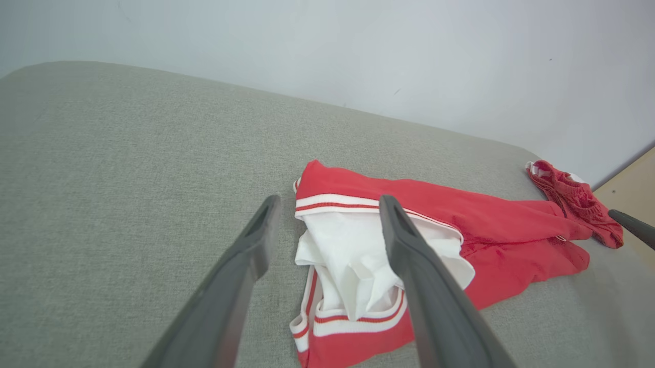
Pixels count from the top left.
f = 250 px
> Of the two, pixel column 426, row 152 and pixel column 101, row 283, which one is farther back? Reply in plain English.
Pixel column 426, row 152 is the more distant one.
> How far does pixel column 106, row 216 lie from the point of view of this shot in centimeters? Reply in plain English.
It's 18.4cm away.
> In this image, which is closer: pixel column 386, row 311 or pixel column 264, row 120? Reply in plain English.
Looks like pixel column 386, row 311.
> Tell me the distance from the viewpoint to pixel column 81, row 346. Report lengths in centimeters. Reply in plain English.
Around 13.4cm.
